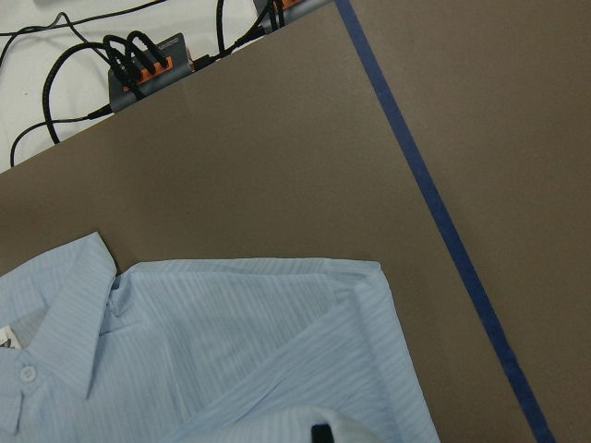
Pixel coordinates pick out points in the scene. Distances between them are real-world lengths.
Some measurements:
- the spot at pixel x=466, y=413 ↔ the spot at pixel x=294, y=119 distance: 23 centimeters
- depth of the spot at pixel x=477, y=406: 26 centimeters
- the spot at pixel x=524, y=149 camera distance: 28 centimeters
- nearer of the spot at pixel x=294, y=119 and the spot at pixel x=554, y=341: The spot at pixel x=554, y=341
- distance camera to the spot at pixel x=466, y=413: 27 centimeters
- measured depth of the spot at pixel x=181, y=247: 32 centimeters
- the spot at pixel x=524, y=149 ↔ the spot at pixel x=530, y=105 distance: 3 centimeters
